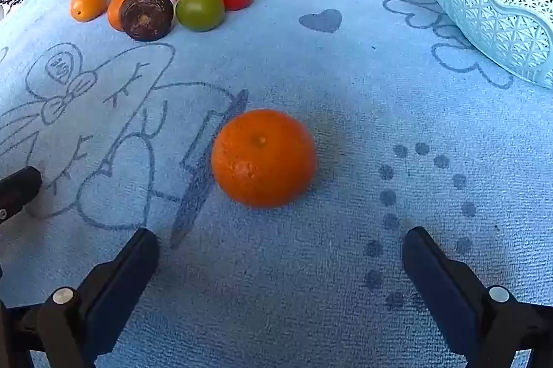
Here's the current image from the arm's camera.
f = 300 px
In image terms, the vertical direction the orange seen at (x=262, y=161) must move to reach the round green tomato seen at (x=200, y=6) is up.
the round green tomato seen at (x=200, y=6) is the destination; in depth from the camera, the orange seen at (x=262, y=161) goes farther
